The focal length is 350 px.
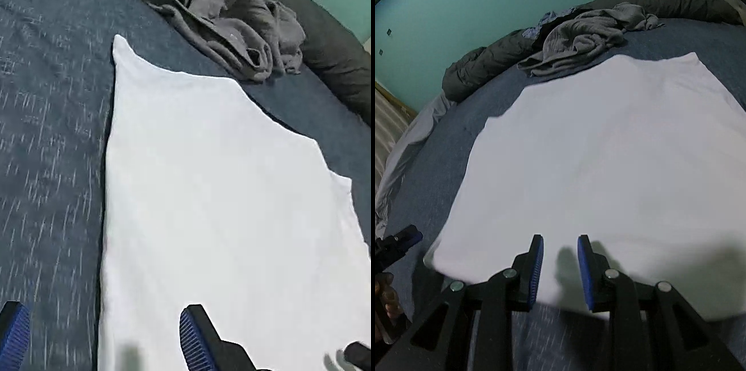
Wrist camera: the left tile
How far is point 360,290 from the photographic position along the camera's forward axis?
401 mm

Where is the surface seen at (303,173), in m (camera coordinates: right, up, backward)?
(0.157, 0.018, -0.446)

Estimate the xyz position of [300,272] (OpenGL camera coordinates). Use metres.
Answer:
(0.113, -0.079, -0.318)

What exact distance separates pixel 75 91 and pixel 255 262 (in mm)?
194

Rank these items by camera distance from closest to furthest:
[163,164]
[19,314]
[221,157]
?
[19,314]
[163,164]
[221,157]

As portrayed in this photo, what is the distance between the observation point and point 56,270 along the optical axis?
0.538 feet

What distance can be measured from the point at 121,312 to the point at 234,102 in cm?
28.4

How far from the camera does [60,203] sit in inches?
7.43

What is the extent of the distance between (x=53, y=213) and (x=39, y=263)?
0.03m

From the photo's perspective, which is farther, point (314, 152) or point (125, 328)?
point (314, 152)

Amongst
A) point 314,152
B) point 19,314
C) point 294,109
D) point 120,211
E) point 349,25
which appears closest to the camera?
point 19,314

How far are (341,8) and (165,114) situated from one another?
1.38 metres

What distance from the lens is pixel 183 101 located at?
0.33 metres

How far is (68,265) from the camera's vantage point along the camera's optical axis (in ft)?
0.56

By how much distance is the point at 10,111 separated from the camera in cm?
19.8

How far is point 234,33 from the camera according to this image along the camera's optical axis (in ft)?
1.92

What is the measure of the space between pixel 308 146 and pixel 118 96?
0.31 metres

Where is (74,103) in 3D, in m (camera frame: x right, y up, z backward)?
(-0.078, 0.061, -0.241)

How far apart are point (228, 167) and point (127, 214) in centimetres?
14.5

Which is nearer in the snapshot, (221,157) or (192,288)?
(192,288)

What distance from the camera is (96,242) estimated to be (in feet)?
0.63

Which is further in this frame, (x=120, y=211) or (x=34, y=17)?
(x=34, y=17)

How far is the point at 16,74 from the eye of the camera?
217 millimetres
